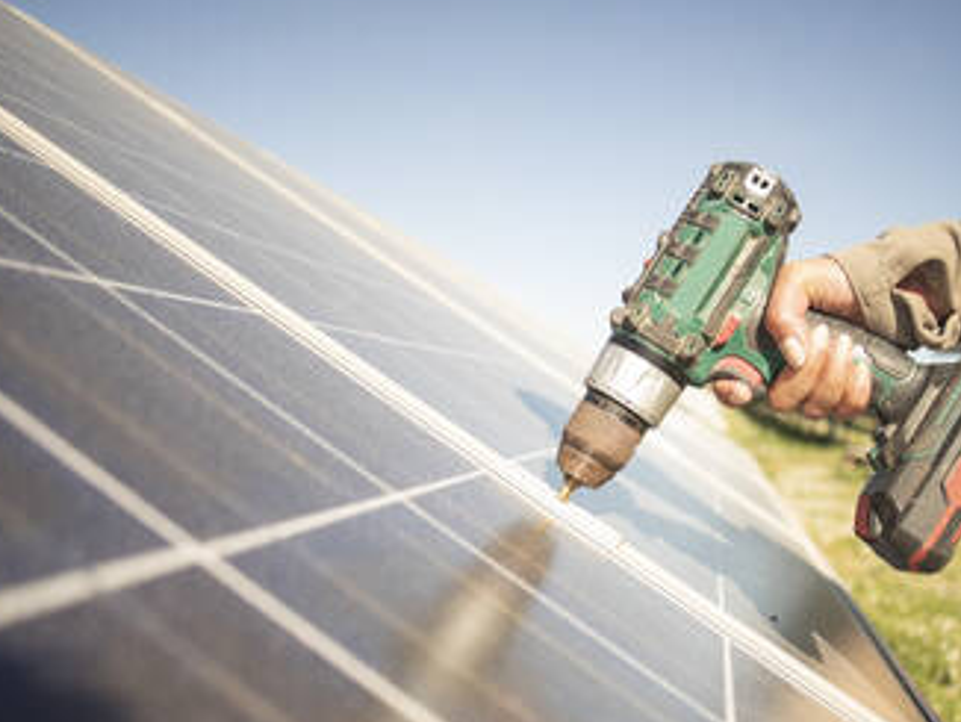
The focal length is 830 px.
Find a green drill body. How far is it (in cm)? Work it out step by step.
Pixel: (714, 281)
Edges: (676, 375), (759, 169)
Span in pixels = sqrt((759 - 676)**2 + (375 - 169)**2) = 222 px
Physical span ~ 11.4 cm
Distance = focal length * physical span / span in pixels = 830 * 11.4 / 222 = 42.6 cm
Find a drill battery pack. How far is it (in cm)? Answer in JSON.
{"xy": [944, 464], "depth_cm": 43.0}
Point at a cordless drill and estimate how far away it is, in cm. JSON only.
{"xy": [729, 340], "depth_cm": 44.7}
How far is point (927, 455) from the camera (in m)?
0.435
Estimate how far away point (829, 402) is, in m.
0.465
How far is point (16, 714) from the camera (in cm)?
15.4
